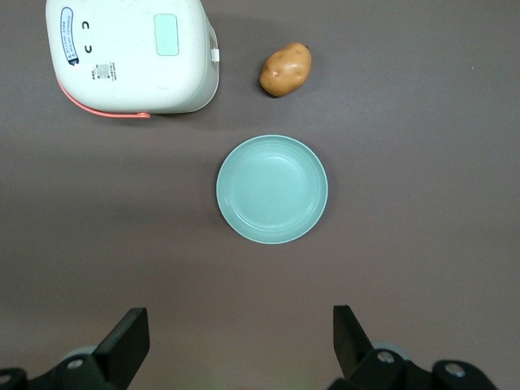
### Passing an item from the spot of the small pale green button near (166, 32) to the spot of the potato, which image direction does it move: right or left?
Right

### If I crop a thin strip at a time from the right side, which of the potato or the small pale green button near (166, 32) stays in the picture longer?
The small pale green button

